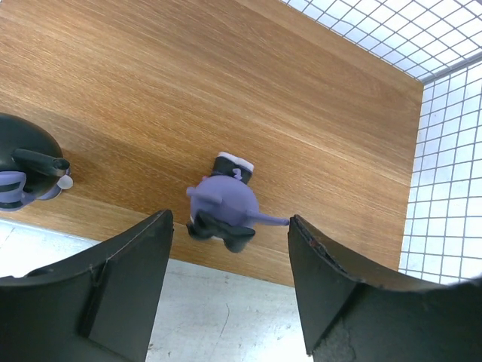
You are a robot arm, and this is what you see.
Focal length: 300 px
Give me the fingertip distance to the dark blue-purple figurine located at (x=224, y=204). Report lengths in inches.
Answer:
0.5 inches
